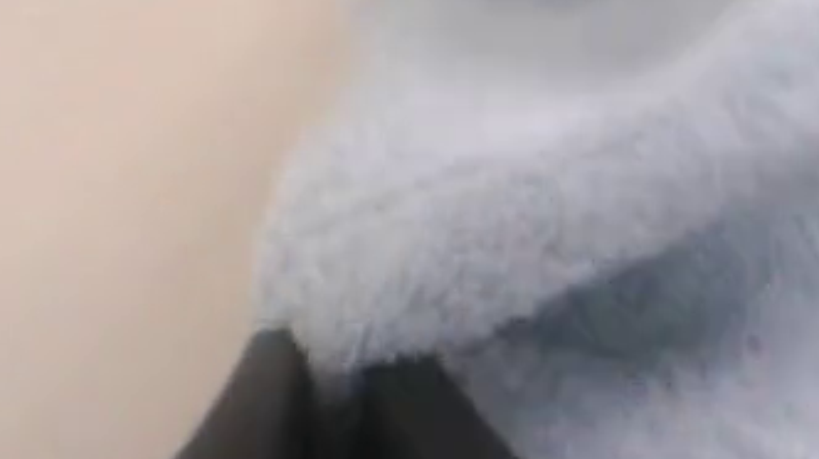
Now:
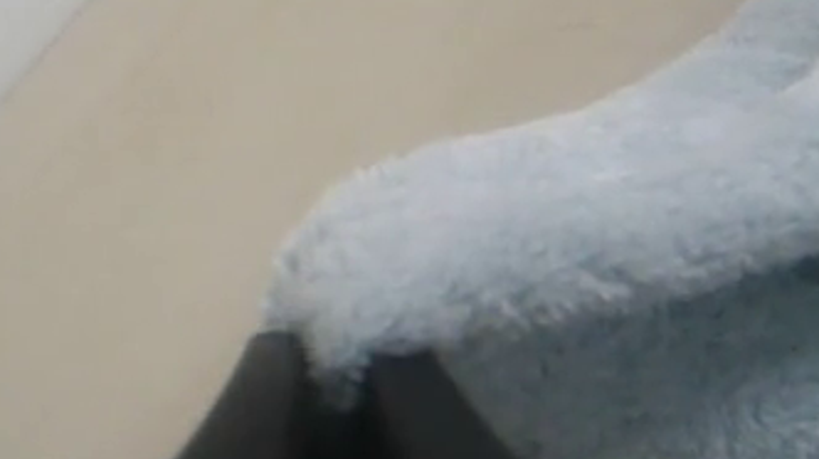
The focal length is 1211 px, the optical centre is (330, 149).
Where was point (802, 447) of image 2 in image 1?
out of view
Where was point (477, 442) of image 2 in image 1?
on the gripper
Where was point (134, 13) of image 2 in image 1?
out of view
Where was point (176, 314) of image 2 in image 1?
out of view
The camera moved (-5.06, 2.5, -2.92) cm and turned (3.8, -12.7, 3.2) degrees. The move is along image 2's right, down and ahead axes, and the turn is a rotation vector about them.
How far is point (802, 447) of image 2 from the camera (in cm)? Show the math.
Same point in image 1: out of view, so can't triangulate
Depth ≈ 17.1 cm
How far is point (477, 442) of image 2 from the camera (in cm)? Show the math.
Same point in image 1: it moves with the camera, so can't triangulate
Depth ≈ 9.2 cm
